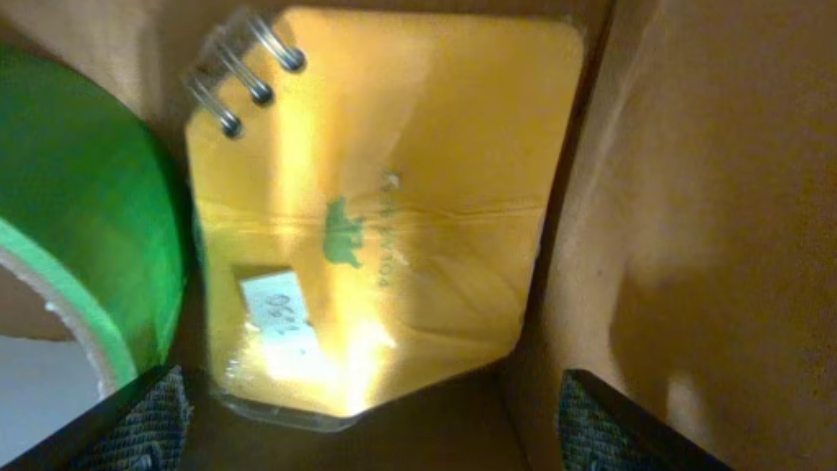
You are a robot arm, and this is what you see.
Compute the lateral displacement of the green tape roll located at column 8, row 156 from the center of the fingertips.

left 6 cm

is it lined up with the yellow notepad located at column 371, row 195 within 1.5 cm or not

no

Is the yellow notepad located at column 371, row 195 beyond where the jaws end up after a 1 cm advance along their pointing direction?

yes

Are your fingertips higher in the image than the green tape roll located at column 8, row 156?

no

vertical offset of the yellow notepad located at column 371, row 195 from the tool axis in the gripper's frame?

up 3 cm

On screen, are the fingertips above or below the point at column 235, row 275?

below

